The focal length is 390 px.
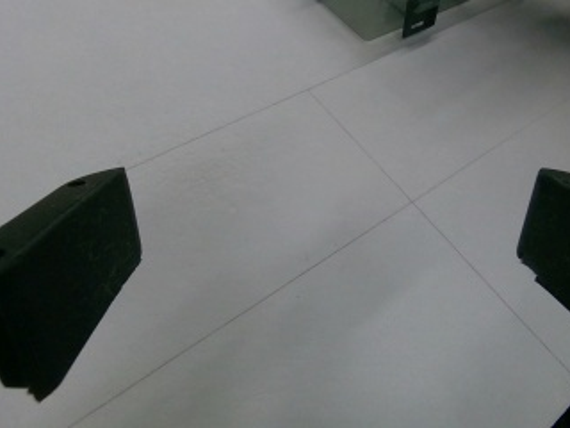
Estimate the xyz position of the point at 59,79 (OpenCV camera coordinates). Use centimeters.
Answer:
(-12.7, -7.6, 22.3)

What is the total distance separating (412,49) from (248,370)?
22.4 cm

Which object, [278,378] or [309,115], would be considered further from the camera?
[309,115]

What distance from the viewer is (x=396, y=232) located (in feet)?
0.62

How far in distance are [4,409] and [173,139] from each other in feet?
0.44

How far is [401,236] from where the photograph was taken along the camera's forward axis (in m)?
0.19

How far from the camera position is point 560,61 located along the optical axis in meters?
0.26

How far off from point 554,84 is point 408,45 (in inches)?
3.97

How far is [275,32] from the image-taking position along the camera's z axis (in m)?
0.26

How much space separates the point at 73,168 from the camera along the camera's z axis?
0.638 feet

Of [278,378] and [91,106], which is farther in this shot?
[91,106]

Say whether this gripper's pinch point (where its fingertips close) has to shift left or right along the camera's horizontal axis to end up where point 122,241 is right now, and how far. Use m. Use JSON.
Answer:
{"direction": "left", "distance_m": 0.045}

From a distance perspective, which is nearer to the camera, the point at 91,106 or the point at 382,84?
the point at 91,106

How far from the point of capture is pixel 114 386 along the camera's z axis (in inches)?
5.84

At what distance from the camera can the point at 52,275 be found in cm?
6.6

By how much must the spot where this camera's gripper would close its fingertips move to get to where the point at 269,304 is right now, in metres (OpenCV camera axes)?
(-0.016, 0.043, 0.060)

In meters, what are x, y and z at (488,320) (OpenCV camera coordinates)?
(0.092, 0.048, 0.169)

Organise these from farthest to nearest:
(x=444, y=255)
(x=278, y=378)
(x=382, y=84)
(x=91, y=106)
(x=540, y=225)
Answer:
1. (x=382, y=84)
2. (x=91, y=106)
3. (x=444, y=255)
4. (x=278, y=378)
5. (x=540, y=225)

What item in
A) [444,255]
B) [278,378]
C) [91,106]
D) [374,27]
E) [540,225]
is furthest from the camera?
[374,27]

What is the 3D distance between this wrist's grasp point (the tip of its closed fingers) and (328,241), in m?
0.08

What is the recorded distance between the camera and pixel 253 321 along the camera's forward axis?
163 millimetres

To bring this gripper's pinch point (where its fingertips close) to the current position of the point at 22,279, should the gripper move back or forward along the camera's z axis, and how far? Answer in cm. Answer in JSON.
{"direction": "back", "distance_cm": 4.7}

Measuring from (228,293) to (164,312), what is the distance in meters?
0.03

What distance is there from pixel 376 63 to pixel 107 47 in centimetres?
16.7

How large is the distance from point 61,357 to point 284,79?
0.20 meters

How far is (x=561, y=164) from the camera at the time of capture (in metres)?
0.21

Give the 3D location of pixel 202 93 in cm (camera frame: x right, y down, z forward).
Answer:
(-4.7, -6.9, 22.5)
